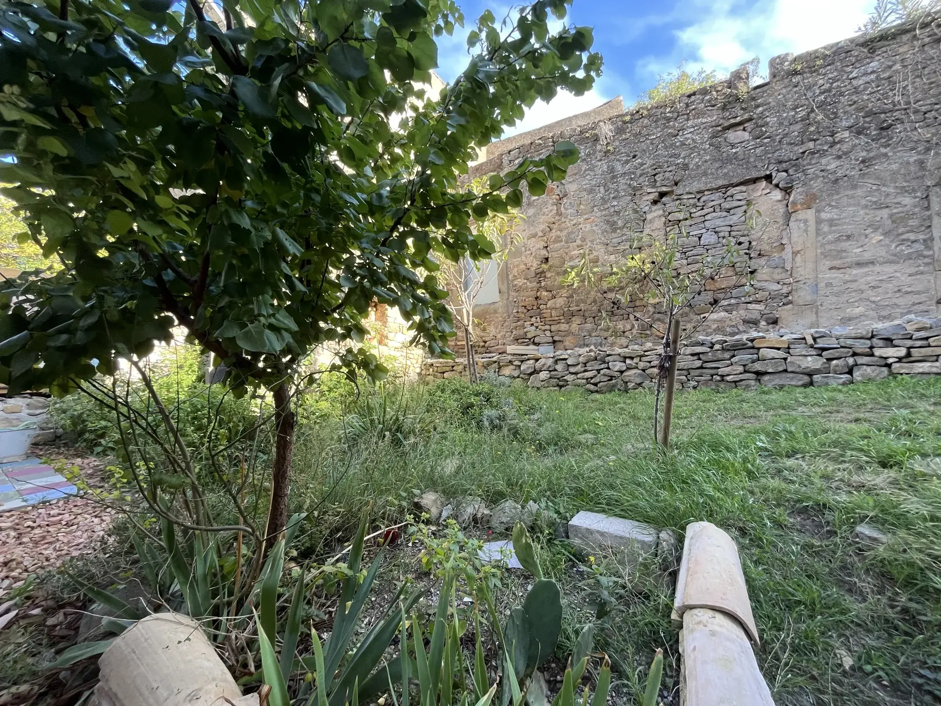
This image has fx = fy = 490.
Of the two objects, the wooden stake and the grey stone block at [611, 535], the larger is the wooden stake.
A gripper closing on the wooden stake needs an opening of about 0.07 metres.
Of the grey stone block at [611, 535] and the tree trunk at [280, 467], the camera is closer to the tree trunk.
